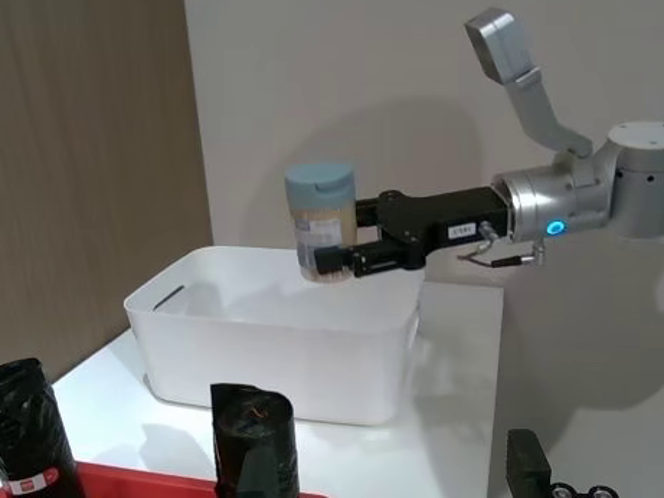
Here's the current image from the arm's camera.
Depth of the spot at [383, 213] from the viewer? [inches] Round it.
17
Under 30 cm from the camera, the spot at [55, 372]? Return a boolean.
False
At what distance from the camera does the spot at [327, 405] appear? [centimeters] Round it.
56
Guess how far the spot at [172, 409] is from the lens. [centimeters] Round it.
61
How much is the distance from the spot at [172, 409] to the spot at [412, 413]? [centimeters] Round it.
26
